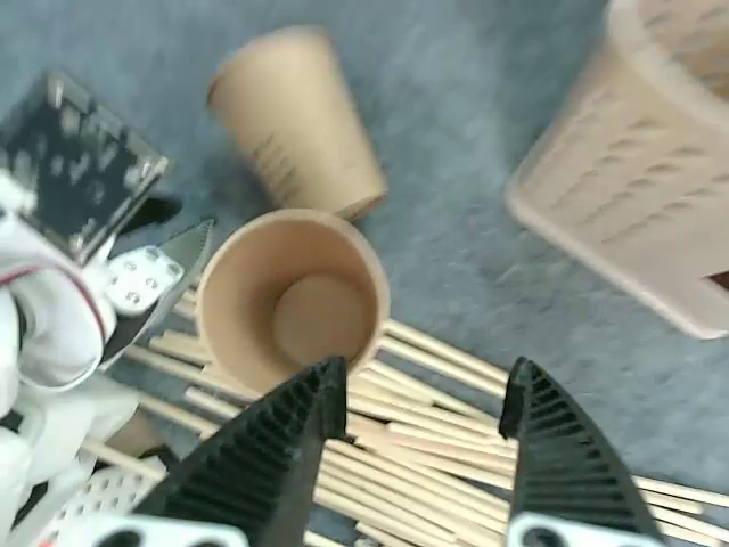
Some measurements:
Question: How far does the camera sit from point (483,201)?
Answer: around 29.9 cm

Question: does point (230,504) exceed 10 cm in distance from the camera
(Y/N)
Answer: N

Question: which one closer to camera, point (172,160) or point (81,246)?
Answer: point (81,246)

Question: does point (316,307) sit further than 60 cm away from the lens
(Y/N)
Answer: N

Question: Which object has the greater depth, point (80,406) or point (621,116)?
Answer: point (80,406)

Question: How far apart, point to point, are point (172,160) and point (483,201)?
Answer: around 18.6 cm

